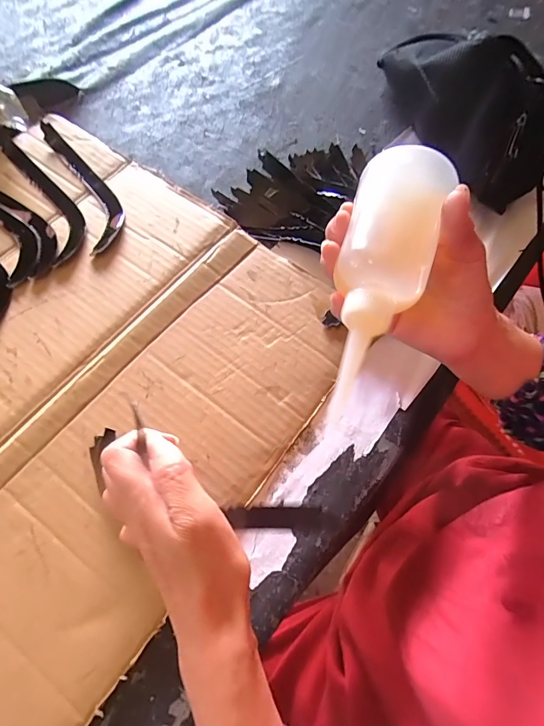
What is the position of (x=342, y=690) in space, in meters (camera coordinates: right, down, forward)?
(0.067, 0.310, 0.365)

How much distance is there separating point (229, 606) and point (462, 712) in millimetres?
168

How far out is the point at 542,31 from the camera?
61.9cm

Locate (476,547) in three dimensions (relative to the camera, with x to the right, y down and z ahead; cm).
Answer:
(17.3, 15.7, 32.6)

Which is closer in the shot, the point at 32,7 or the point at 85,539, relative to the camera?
the point at 85,539

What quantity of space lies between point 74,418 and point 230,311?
0.169 metres

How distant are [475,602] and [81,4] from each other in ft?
3.220

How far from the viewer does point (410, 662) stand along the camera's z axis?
0.298 meters

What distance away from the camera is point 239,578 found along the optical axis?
20.4cm

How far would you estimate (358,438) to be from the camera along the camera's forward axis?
0.344 meters

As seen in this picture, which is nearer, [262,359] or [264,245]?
[262,359]

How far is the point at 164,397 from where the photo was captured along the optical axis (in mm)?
342

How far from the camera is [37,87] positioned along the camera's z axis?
504 millimetres

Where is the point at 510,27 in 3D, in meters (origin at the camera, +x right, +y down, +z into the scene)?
(0.394, -0.554, 0.637)

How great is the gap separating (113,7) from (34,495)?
0.791 metres

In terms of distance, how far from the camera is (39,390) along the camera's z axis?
33.5cm

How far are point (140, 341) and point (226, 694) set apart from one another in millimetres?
271

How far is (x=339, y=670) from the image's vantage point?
0.377m

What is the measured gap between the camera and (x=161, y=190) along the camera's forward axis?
44.5cm

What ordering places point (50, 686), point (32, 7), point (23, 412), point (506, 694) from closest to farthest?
point (506, 694) → point (50, 686) → point (23, 412) → point (32, 7)

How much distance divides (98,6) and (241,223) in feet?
1.830

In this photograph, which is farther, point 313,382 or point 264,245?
point 264,245

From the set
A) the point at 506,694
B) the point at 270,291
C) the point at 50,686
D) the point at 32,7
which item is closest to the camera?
the point at 506,694
